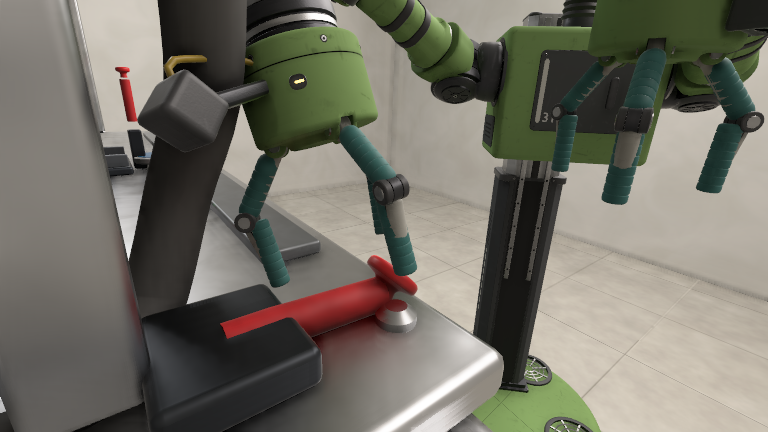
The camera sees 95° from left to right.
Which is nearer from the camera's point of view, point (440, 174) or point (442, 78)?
point (442, 78)

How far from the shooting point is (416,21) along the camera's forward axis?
1.723ft

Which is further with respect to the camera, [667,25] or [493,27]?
[493,27]

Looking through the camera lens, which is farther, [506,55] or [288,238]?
[506,55]

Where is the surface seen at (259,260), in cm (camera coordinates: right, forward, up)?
(-11.6, 33.0, -4.2)

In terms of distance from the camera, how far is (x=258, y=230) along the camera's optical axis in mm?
237

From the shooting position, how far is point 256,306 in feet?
0.727

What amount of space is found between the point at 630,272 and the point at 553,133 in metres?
2.204

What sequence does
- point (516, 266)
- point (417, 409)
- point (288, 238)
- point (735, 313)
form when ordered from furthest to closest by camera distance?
point (735, 313) > point (516, 266) > point (288, 238) > point (417, 409)

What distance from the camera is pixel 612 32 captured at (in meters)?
0.219

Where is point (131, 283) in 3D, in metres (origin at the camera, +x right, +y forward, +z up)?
(-0.113, 0.157, -0.030)

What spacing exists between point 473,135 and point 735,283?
2.180m

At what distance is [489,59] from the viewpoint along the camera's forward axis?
0.619m

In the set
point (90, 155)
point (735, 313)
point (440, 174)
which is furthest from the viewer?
point (440, 174)

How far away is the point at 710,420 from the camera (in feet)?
4.092

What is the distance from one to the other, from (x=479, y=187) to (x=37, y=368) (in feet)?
11.672

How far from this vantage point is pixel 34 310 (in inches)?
5.31

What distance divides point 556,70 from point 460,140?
3079 millimetres

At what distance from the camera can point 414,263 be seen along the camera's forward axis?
201mm

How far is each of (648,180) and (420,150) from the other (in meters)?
2.244

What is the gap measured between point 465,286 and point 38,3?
2107 millimetres

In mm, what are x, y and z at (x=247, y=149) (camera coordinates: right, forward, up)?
(-1330, 3434, 648)

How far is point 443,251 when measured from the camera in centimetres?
253.9
